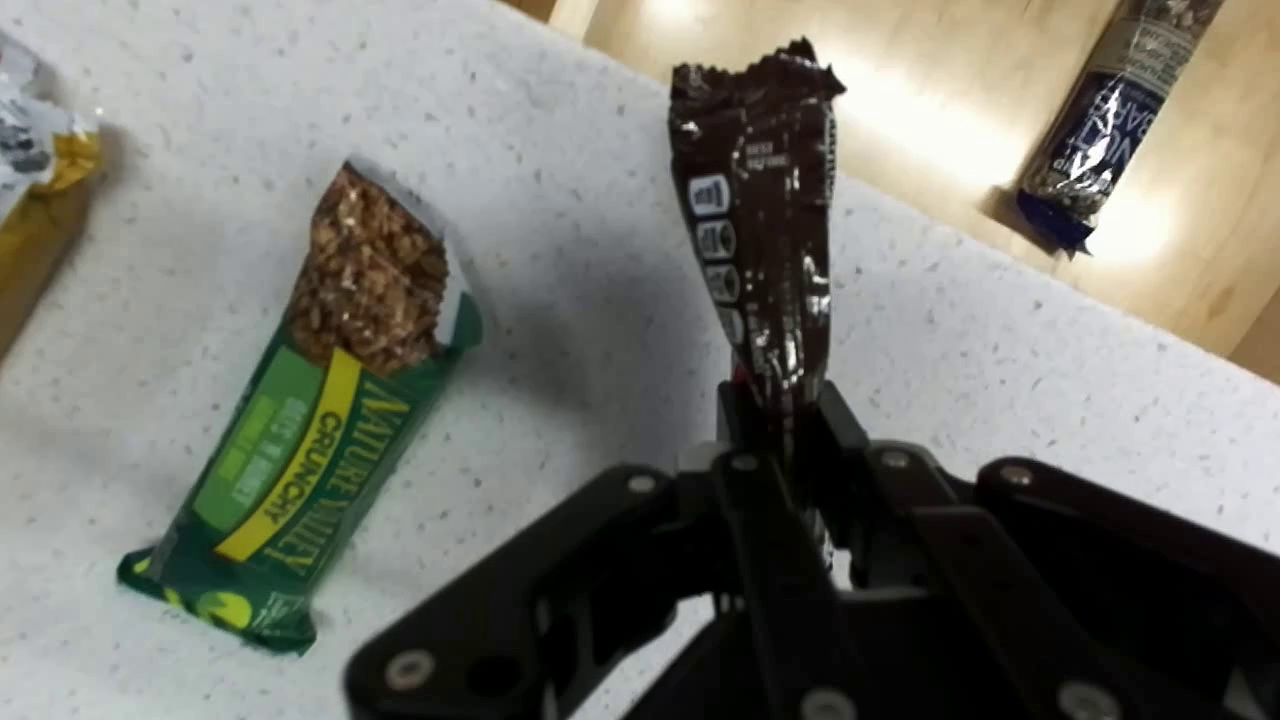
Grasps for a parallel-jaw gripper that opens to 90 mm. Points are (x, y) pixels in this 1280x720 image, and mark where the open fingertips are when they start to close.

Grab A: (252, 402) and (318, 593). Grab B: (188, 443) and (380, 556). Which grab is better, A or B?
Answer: B

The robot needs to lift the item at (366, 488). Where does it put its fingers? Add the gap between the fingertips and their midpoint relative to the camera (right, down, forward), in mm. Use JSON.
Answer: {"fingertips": [[225, 366], [432, 484]], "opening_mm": 63, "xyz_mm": [-86, 21, 199]}

